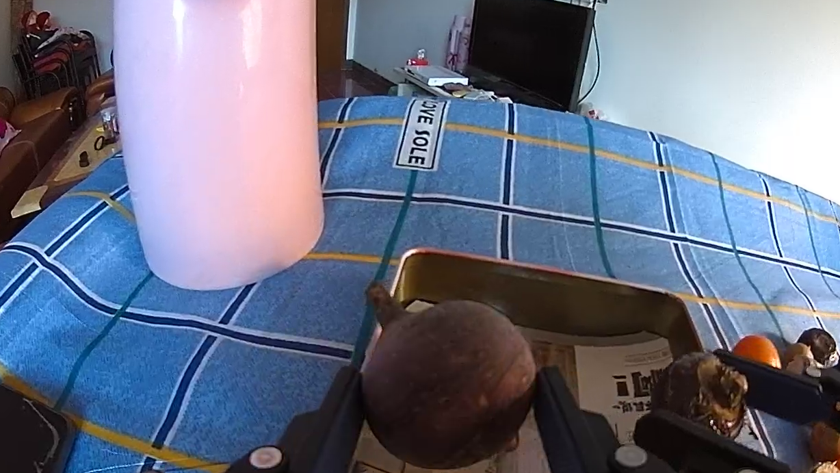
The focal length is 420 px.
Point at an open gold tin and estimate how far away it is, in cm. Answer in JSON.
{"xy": [529, 275], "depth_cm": 20.7}
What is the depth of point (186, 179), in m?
0.189
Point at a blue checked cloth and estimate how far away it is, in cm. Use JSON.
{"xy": [529, 172], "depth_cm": 34.8}
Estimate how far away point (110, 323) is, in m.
0.187
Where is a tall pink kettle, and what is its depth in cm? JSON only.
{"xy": [218, 90], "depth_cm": 17.1}
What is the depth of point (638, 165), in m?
0.365
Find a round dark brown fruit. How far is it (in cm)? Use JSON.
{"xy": [449, 385], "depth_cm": 9.5}
